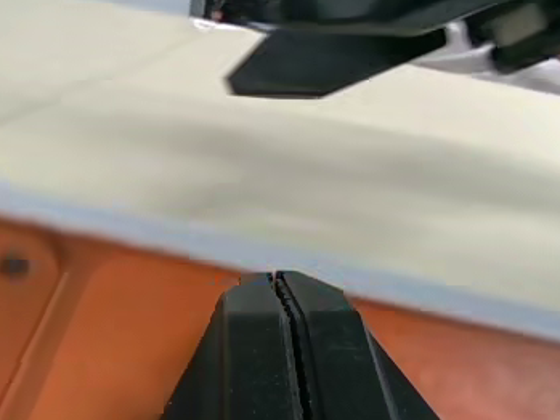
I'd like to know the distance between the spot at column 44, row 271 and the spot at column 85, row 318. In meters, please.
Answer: 0.013 m.
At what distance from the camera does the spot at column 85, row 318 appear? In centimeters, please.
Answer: 11.1 cm.
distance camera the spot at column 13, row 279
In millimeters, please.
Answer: 112 mm.
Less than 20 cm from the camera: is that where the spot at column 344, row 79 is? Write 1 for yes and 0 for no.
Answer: 1
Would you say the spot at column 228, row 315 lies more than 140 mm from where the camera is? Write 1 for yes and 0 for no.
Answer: 0
